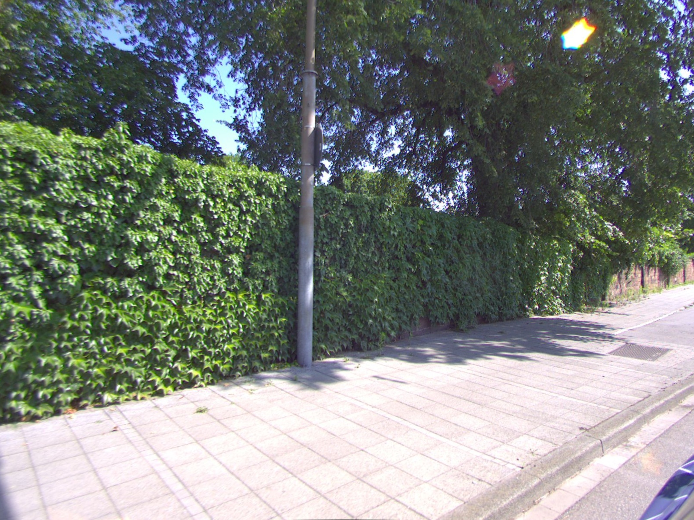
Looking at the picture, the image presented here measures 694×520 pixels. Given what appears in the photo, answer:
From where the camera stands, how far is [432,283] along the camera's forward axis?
805 centimetres

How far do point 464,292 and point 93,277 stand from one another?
6717 mm

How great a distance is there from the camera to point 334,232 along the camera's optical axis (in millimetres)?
6257

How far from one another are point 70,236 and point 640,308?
1428 centimetres

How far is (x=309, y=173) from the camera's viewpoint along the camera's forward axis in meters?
15.4

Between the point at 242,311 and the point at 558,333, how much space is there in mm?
6055

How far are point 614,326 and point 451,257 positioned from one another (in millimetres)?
3796

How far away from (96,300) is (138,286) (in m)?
0.39

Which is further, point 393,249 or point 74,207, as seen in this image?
point 393,249

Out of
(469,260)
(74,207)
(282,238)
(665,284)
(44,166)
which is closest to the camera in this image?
(44,166)

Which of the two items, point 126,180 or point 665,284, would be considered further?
point 665,284

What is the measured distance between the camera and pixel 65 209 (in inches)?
153

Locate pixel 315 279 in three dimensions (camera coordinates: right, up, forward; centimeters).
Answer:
(-45, -26, 602)

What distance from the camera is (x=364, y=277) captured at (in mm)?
6703

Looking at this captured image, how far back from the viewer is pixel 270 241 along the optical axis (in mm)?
5571

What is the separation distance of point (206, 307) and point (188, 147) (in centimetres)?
170

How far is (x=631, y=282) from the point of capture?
65.6ft

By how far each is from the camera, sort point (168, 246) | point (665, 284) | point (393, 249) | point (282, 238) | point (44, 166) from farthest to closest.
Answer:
1. point (665, 284)
2. point (393, 249)
3. point (282, 238)
4. point (168, 246)
5. point (44, 166)

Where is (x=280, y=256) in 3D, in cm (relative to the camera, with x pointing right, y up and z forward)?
(-88, 5, 572)

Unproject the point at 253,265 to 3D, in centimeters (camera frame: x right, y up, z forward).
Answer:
(-119, -7, 544)

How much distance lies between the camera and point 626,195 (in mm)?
8757

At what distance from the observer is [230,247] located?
203 inches

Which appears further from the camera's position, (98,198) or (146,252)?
(146,252)
